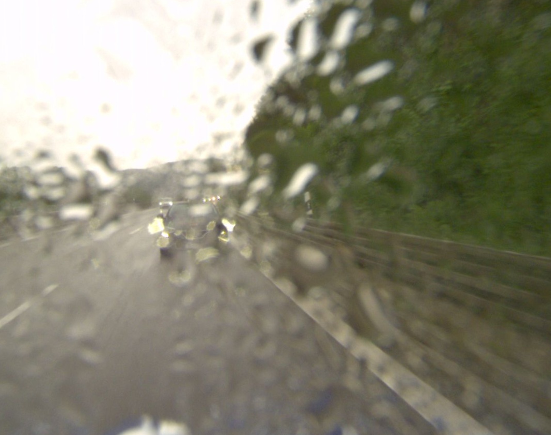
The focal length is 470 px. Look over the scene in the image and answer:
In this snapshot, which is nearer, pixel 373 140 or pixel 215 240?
pixel 215 240

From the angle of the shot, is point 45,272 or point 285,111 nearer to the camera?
point 45,272

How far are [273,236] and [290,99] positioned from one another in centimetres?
3947

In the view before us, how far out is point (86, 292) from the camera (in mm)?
7900

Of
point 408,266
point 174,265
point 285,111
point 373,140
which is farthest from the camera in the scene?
point 285,111

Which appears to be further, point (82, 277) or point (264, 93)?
point (264, 93)

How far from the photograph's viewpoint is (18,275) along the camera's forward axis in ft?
31.2

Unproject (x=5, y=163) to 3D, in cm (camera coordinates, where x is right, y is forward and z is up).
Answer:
(-2269, 3547, 449)

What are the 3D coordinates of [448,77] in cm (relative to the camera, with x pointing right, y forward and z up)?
(422, 1353, 366)

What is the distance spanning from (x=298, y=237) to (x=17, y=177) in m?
31.7

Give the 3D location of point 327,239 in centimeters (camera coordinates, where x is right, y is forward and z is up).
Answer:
(94, 1054, -46)

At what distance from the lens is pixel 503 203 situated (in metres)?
8.90

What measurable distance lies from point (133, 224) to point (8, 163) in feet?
56.9

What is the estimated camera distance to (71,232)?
21504mm

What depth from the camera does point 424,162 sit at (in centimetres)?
1016

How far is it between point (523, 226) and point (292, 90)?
4654cm

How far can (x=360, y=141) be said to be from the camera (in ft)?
54.5

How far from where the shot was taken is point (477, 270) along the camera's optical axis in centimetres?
557

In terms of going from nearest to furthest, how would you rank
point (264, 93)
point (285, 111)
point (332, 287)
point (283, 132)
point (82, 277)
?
point (332, 287) → point (82, 277) → point (283, 132) → point (285, 111) → point (264, 93)

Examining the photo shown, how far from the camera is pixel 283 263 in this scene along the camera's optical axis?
36.9ft

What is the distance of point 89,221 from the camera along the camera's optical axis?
3121cm

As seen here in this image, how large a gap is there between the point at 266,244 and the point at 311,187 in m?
3.78

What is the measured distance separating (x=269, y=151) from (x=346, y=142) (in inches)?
1255
